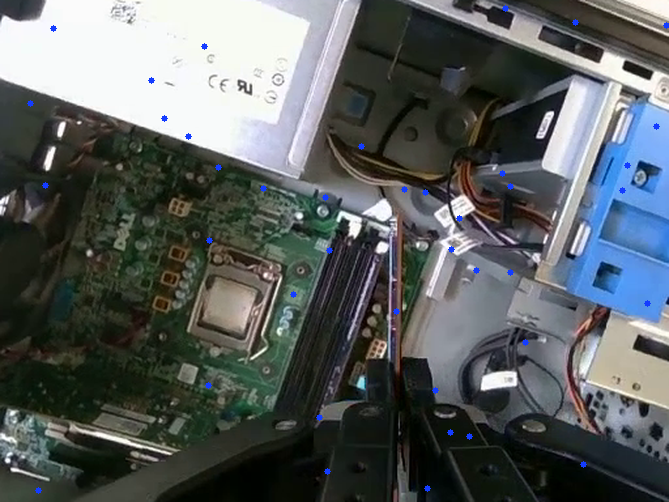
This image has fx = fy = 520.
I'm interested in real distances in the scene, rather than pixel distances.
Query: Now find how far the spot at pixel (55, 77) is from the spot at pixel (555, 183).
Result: 22 centimetres.
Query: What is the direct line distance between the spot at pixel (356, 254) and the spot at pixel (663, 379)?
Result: 19 centimetres.
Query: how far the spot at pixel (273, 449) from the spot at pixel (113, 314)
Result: 29 centimetres.
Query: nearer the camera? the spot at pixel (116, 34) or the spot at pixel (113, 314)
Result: The spot at pixel (116, 34).
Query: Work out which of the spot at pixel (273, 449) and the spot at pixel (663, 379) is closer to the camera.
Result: The spot at pixel (273, 449).
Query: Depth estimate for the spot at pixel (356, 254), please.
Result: 35 centimetres.
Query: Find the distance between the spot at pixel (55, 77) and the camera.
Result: 20 centimetres.
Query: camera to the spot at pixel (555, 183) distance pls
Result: 23 centimetres.
